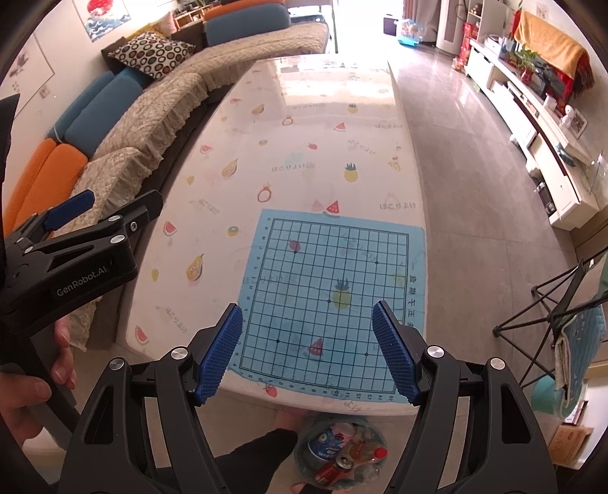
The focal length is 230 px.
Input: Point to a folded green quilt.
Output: folded green quilt not found
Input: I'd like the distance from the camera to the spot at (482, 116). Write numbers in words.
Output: one hundred twenty-three centimetres
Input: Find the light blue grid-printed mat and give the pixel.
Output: (334, 293)
